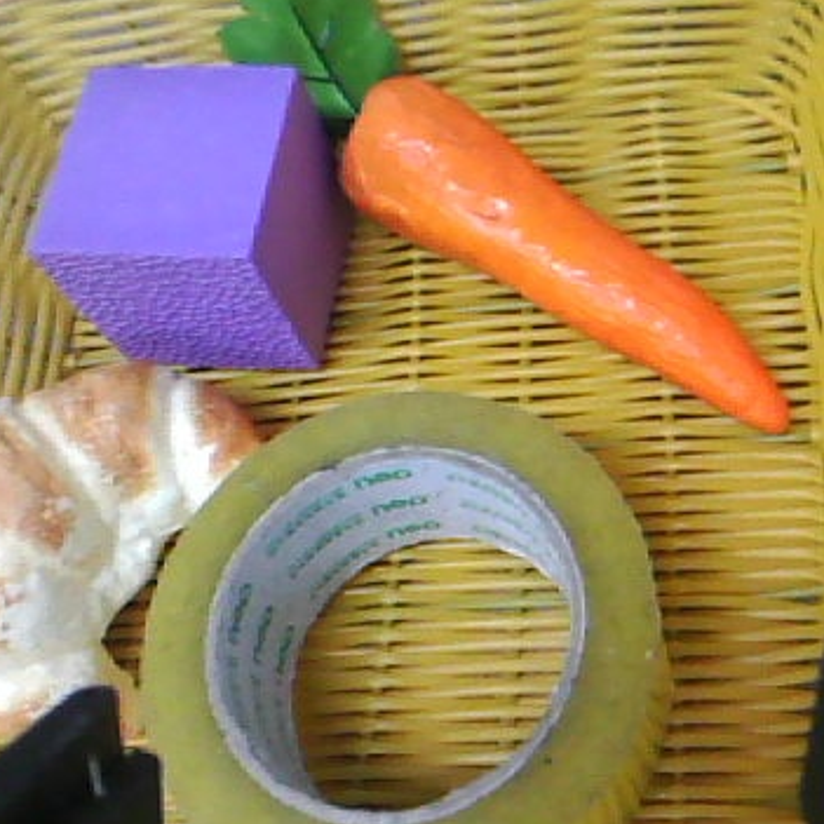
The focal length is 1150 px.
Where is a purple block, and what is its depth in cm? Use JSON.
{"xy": [188, 217], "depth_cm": 28.4}
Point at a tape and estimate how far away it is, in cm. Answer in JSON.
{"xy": [414, 649], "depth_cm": 29.7}
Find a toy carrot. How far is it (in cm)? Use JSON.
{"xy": [541, 226], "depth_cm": 29.8}
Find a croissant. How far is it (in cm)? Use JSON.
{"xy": [38, 529], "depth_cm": 27.7}
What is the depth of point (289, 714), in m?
0.287
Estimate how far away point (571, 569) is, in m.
0.242
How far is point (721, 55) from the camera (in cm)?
33.9
